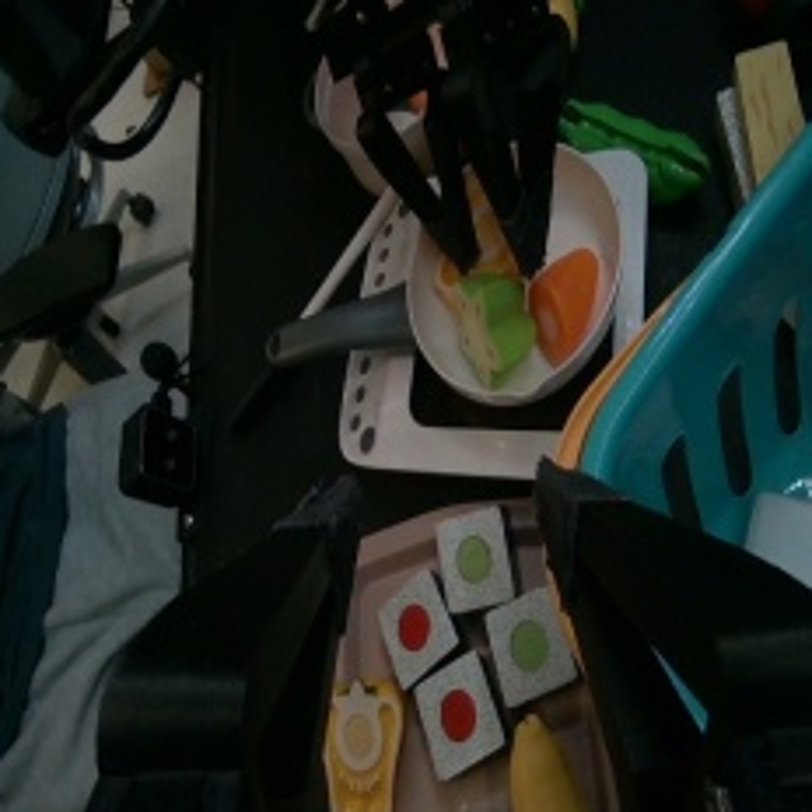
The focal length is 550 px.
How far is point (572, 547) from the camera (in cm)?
12.6
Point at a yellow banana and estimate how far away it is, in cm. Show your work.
Position in the image: (547, 796)
Endpoints: (511, 809), (579, 792)
Span in the image = sqrt((579 - 511)^2 + (809 - 792)^2) = 70 px
Physical span: about 3.1 cm
Depth = focal length * physical span / span in the image = 550 * 3.1 / 70 = 24.4 cm
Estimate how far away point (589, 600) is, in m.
0.121
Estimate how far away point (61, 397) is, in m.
1.722
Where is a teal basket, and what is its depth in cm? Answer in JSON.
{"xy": [729, 400], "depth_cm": 23.1}
